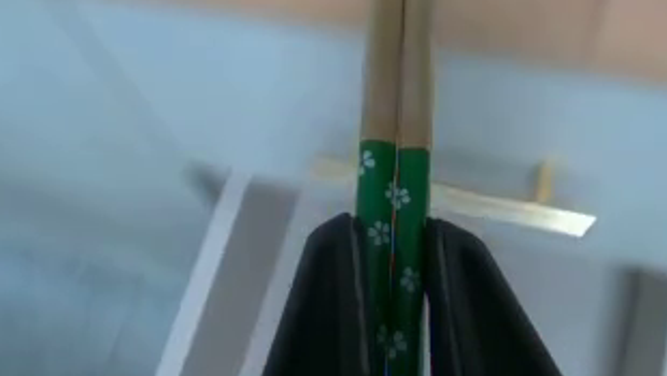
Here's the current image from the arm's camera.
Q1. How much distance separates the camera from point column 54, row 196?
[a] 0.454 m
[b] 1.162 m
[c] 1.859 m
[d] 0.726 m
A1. d

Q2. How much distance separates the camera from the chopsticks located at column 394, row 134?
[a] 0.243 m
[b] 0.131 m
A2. b

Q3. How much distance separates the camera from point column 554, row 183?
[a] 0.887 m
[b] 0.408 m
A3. b

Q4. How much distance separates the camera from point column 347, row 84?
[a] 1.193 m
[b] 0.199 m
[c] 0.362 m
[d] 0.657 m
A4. c

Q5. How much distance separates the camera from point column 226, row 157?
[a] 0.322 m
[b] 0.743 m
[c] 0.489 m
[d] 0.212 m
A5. c

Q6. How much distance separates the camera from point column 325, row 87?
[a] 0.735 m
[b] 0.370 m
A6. b

